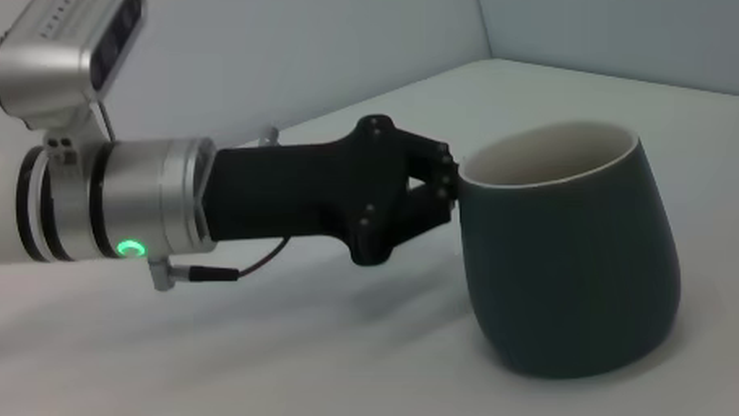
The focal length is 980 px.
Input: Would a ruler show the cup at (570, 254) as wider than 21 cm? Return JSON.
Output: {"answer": false}
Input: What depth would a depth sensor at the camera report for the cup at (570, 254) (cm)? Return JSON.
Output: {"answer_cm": 41.3}
